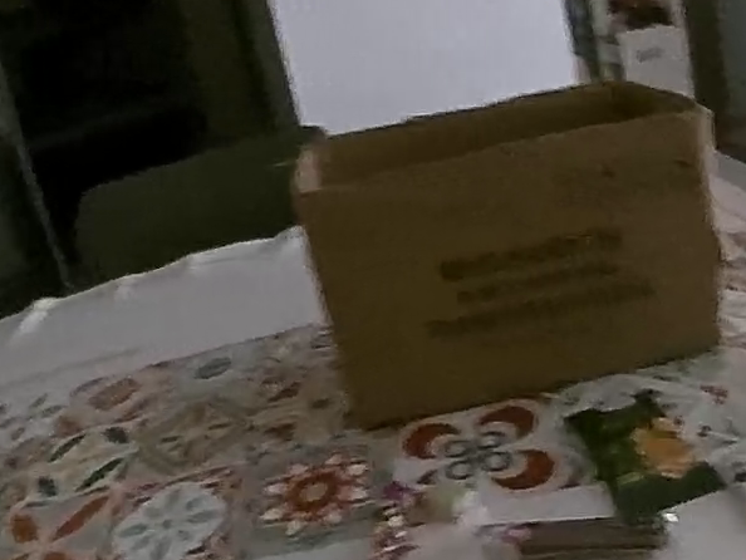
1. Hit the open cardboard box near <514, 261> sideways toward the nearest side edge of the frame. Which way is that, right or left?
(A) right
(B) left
A
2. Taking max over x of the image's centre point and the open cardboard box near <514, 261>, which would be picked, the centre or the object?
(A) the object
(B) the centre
A
